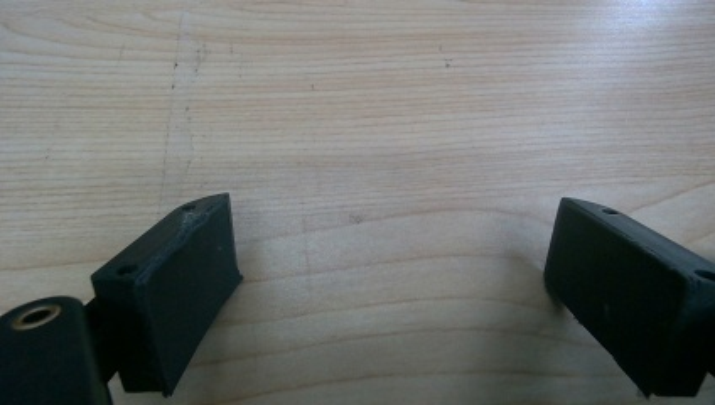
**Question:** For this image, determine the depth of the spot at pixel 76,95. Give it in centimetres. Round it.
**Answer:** 13

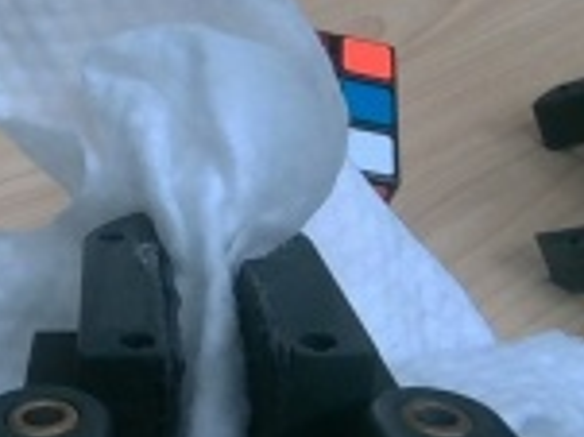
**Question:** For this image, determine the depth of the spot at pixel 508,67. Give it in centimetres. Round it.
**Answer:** 37

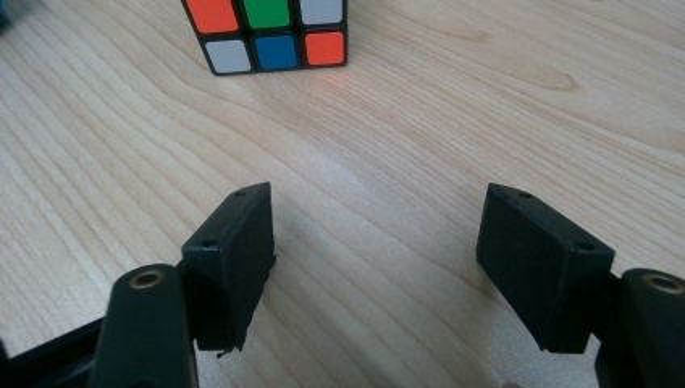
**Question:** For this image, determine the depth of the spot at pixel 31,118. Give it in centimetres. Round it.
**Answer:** 13

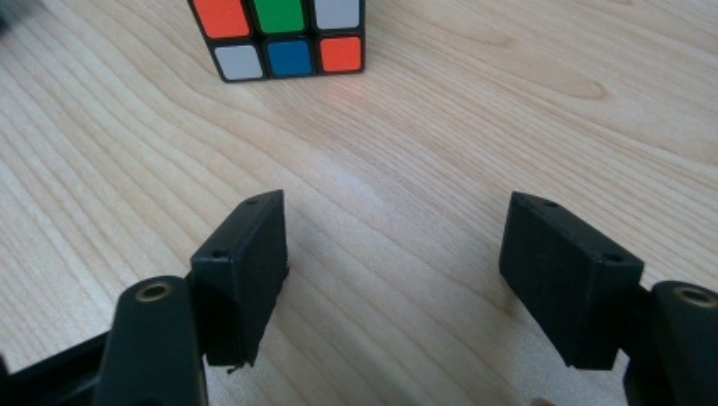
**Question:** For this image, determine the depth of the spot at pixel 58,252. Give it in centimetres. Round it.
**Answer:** 11

